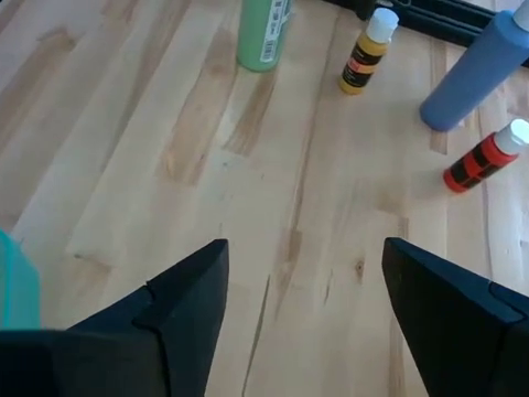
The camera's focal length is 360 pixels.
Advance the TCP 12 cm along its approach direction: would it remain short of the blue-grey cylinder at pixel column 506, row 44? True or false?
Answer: true
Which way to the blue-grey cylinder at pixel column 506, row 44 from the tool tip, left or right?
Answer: right
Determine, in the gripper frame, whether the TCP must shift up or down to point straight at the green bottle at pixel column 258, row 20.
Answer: up
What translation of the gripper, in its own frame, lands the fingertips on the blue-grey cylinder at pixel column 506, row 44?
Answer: right: 19.6 cm, then up: 7.0 cm, then forward: 25.8 cm
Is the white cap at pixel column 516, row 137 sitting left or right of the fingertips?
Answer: right
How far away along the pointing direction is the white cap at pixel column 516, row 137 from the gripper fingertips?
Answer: 22.5 cm
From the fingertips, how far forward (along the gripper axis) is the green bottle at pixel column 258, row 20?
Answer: 30.6 cm
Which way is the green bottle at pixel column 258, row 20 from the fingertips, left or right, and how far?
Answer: left: 3.3 cm
